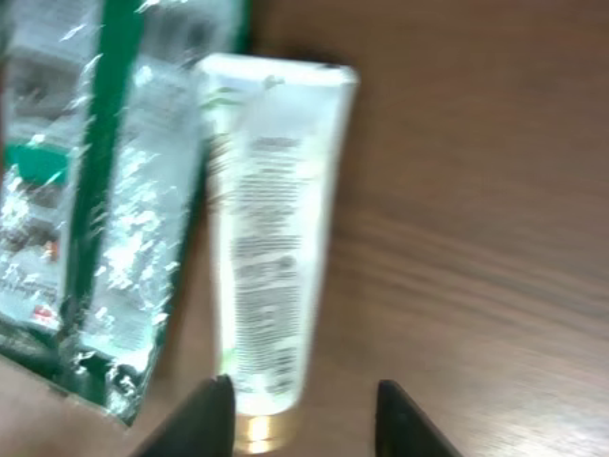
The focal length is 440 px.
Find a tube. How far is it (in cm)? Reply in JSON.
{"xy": [273, 101], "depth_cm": 21.6}
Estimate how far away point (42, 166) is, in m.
0.257
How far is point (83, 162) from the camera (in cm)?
25.9
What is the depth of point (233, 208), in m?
0.219
